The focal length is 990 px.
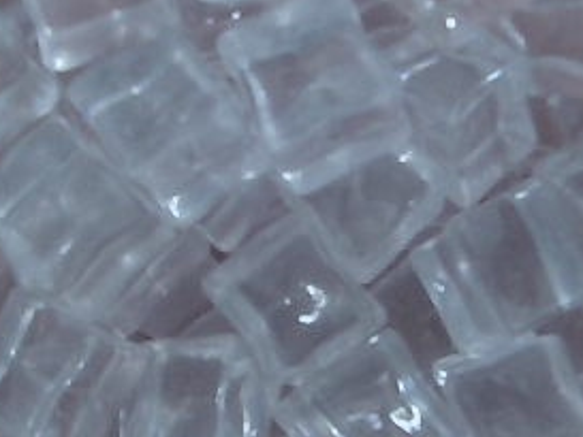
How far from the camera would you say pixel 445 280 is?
18.0 centimetres

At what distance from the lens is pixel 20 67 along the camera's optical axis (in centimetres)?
16.4

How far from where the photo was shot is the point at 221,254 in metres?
0.180

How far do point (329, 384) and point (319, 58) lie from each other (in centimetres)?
5.9

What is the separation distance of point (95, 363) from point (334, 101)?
0.064m

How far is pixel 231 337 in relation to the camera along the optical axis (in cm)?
18.4

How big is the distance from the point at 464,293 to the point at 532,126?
1.28 inches

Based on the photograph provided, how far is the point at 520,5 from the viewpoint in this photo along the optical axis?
17.1cm

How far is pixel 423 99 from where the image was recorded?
17.3cm

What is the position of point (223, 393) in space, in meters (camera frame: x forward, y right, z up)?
(0.181, -0.012, -0.032)

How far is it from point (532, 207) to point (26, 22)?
9.3 centimetres

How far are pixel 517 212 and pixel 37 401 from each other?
0.093 metres

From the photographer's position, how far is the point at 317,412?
0.596 ft

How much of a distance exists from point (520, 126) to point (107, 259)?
0.251ft

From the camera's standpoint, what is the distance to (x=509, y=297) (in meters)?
0.179

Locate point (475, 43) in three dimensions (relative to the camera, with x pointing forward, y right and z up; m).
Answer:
(0.173, 0.032, 0.030)

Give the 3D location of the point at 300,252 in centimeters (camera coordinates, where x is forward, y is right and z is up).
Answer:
(18.0, 0.2, -0.6)

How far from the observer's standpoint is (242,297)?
18.2 centimetres
